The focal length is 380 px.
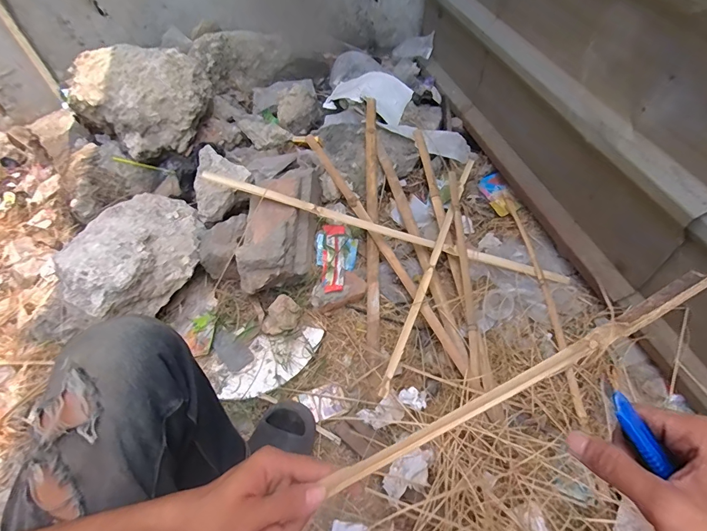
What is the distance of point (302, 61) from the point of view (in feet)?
4.517

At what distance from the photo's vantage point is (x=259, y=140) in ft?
3.837

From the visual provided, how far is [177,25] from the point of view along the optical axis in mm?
1249

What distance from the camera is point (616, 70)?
2.365 ft

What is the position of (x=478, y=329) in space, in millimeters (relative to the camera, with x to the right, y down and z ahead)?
(277, 143, 845)

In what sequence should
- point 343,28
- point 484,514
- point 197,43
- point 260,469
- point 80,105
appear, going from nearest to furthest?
point 260,469 → point 484,514 → point 80,105 → point 197,43 → point 343,28

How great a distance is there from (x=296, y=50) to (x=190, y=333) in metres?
1.040

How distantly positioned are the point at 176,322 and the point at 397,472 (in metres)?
0.616

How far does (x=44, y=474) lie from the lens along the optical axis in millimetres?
329

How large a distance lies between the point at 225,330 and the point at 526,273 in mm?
737

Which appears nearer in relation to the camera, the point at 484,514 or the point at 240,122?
the point at 484,514

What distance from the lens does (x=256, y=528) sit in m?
0.298

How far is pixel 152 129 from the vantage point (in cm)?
101.9

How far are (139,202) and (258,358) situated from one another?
1.601 ft

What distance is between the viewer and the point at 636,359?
0.794 metres

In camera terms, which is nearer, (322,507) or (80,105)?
(322,507)

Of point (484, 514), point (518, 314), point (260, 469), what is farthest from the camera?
point (518, 314)

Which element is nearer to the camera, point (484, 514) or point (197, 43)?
point (484, 514)

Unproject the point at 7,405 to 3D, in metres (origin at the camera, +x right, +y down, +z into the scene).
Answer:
(-0.708, 0.287, 0.780)

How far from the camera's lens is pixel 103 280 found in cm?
73.4

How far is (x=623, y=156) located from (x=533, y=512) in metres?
0.667

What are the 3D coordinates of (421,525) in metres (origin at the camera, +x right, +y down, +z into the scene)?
(0.117, 0.446, 0.654)

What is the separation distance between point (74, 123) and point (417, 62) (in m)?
1.137
